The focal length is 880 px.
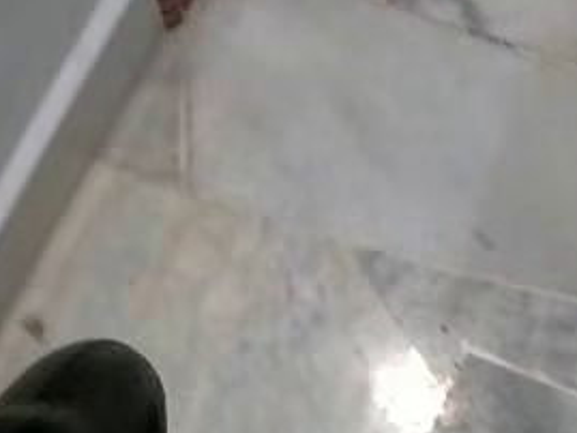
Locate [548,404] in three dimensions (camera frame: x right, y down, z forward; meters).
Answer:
(0.198, 0.143, 0.638)

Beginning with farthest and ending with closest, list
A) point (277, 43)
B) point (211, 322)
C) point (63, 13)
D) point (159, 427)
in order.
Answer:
point (277, 43) > point (211, 322) > point (63, 13) > point (159, 427)

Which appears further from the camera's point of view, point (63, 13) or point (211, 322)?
point (211, 322)

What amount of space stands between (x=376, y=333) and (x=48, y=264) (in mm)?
255

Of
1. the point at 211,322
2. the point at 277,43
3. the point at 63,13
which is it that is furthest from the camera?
the point at 277,43

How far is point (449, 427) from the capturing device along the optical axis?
2.086 feet

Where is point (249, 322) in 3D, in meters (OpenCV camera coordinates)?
(-0.028, 0.082, 0.667)

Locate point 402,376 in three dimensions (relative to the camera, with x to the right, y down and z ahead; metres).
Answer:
(0.087, 0.122, 0.650)

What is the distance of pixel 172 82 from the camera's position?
727mm

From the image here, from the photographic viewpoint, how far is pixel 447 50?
2.403 feet

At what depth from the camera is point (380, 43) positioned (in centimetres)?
73.6

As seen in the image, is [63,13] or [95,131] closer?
[63,13]

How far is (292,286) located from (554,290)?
205mm

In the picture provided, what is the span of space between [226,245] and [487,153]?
0.222m

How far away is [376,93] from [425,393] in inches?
9.76

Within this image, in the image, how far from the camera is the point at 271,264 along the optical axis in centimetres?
68.1

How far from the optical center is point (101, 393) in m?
0.088

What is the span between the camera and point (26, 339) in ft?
2.186

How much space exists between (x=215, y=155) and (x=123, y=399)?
2.041 ft

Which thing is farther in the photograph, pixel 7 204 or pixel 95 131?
pixel 95 131

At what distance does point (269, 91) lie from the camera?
725 millimetres

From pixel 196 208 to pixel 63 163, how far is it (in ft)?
0.338

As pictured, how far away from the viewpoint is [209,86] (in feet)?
2.383
